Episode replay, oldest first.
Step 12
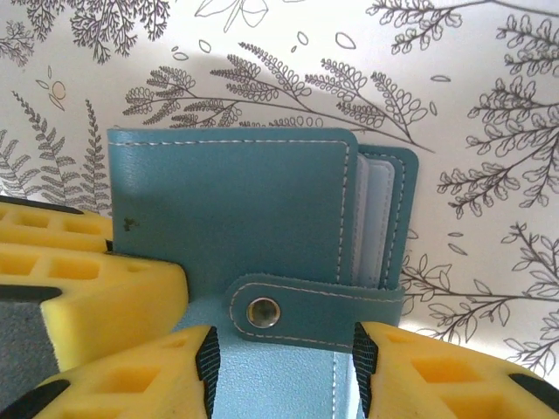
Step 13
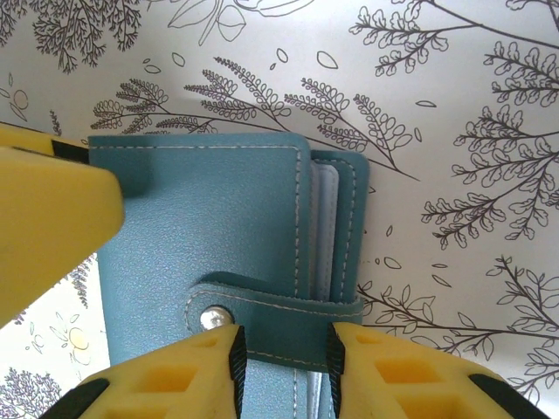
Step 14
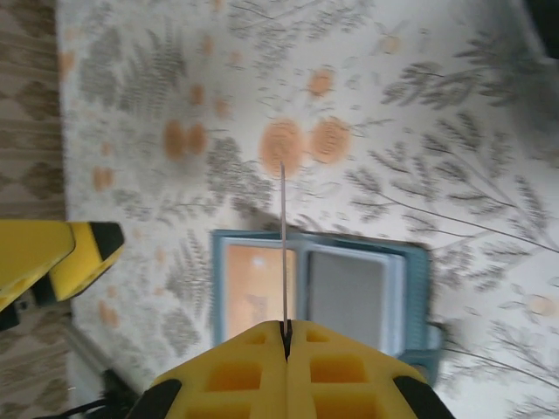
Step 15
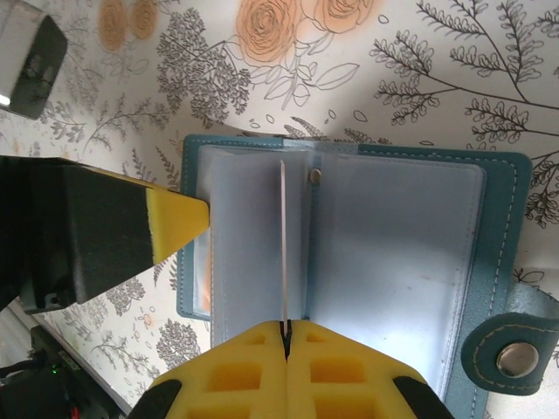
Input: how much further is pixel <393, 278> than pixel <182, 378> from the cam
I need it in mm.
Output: 71 millimeters
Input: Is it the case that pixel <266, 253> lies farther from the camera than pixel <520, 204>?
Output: yes
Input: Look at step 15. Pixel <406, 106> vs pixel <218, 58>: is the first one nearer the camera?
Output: yes
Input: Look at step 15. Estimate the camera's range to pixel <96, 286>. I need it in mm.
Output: 146 millimeters
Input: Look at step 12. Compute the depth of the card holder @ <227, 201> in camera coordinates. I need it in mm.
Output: 95 millimeters
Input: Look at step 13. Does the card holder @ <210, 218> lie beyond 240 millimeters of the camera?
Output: no
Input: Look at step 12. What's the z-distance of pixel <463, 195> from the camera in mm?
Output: 97 millimeters
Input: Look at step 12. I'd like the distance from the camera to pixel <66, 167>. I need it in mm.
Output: 148 millimeters
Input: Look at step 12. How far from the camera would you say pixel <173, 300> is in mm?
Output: 94 millimeters
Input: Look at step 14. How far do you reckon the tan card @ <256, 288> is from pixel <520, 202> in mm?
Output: 167 millimeters
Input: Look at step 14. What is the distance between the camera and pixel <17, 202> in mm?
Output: 588 millimeters
